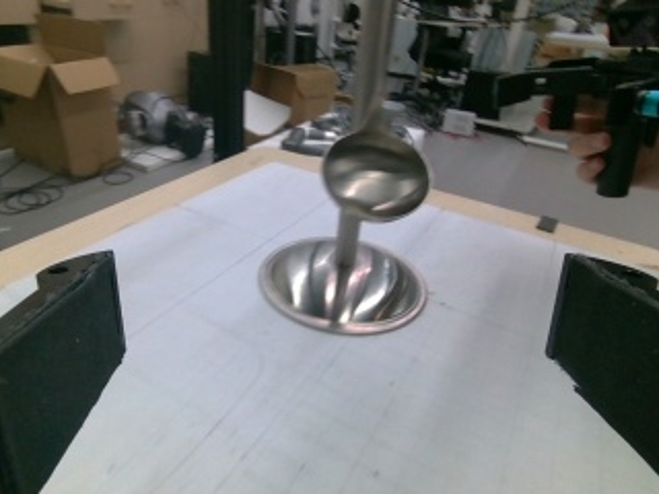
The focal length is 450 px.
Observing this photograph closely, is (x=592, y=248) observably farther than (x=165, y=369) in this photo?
Yes

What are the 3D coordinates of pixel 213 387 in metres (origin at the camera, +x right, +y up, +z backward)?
(-0.076, -0.091, -0.284)

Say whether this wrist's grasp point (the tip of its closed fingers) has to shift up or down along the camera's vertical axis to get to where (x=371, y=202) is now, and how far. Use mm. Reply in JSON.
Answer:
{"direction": "up", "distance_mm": 41}

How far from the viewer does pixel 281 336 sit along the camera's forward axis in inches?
13.21

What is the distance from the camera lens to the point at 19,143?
7.090ft

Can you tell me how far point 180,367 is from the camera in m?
0.296

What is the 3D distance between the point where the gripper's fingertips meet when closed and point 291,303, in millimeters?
256

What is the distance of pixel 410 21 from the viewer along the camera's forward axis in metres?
3.707

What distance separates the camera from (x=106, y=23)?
2.520 meters

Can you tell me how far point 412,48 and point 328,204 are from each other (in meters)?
3.648

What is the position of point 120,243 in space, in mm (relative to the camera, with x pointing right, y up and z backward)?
(-206, 3, -423)

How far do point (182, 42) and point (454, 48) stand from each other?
6.963 ft

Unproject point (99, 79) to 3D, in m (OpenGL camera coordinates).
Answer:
(-1.041, 0.762, -1.935)

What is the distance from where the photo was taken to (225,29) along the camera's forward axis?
1328 millimetres

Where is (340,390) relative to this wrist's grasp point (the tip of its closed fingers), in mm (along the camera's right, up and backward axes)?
(7, -87, -182)

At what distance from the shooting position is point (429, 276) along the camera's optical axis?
432mm

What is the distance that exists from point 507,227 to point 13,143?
99.73 inches

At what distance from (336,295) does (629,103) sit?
236 millimetres

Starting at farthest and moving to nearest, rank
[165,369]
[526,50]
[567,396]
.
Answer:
[526,50]
[567,396]
[165,369]

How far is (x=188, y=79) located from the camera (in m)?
3.187

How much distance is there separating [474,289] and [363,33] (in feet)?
0.797

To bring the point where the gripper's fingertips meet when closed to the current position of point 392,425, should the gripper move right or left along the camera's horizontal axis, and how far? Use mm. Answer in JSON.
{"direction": "right", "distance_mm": 38}

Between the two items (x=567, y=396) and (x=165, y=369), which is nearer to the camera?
(x=165, y=369)

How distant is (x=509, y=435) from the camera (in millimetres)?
282

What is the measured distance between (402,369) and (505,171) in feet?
8.921

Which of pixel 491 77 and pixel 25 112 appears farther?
pixel 491 77

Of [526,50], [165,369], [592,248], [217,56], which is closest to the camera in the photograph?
[165,369]
